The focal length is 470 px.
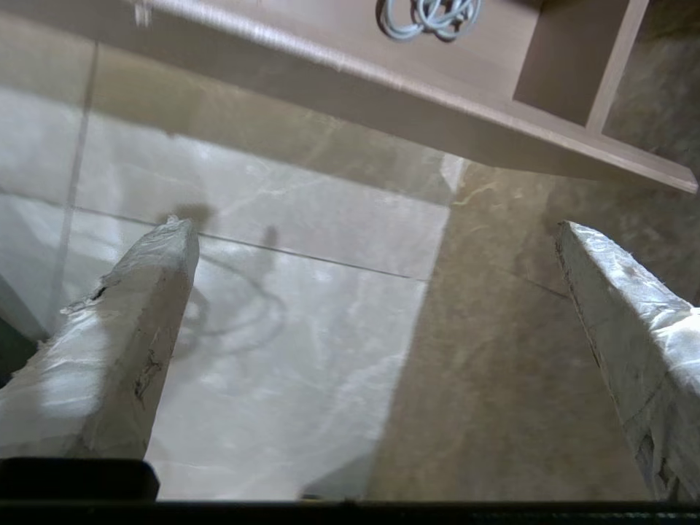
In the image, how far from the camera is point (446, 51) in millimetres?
448

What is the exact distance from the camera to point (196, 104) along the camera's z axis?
0.604m

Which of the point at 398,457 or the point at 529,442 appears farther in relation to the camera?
the point at 398,457

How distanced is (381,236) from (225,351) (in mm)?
299

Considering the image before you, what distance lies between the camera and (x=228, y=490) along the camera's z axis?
805 millimetres

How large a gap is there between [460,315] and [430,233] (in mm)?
145

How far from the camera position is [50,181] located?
1.888 ft

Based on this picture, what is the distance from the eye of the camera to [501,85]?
1.551 feet

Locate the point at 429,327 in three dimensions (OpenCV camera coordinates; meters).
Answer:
(0.129, 0.105, 0.769)

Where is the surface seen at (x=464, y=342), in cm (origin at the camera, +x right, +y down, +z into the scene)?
(16.6, 11.5, 68.5)

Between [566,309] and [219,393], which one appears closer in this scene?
[566,309]

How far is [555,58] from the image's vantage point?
433 millimetres

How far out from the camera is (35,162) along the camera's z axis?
56.5 cm

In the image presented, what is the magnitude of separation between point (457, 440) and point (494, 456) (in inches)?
3.26

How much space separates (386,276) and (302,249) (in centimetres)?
14.8

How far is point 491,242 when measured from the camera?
2.178ft

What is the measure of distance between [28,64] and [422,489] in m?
0.789

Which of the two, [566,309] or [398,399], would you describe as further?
[398,399]

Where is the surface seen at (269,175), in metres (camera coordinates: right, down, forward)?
(-0.114, -0.123, 0.658)

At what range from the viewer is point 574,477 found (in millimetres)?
472

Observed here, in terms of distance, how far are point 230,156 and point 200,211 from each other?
0.086 m
